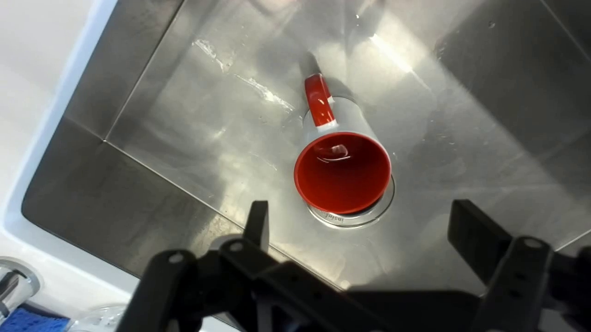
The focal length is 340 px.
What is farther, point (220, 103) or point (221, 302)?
point (220, 103)

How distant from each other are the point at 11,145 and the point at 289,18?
256mm

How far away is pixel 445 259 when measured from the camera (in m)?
0.496

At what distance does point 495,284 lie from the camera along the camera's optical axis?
88 millimetres

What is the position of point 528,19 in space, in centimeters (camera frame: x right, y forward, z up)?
(22.2, 32.7, 14.4)

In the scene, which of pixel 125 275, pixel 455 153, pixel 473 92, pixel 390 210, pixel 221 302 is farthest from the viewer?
pixel 390 210

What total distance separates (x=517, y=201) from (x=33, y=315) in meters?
0.551

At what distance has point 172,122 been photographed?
0.404 m

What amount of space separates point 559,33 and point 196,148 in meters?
0.406

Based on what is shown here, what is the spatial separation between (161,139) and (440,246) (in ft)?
1.329

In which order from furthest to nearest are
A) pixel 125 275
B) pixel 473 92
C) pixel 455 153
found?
pixel 455 153 > pixel 473 92 > pixel 125 275

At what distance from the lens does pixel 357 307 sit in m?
0.077

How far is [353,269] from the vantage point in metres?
0.518

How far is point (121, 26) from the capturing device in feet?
1.137

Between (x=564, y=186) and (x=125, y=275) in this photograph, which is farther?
(x=564, y=186)

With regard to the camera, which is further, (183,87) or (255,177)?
(255,177)

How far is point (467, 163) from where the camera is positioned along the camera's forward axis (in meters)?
0.412

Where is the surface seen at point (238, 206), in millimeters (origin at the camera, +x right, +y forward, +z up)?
(-82, 465, -52)

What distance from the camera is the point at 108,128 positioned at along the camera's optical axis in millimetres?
409

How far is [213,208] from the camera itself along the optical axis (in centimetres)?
46.6

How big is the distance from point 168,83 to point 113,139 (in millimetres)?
109

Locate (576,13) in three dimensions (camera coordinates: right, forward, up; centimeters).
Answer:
(26.3, 32.1, 14.7)

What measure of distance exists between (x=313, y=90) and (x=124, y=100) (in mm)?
229
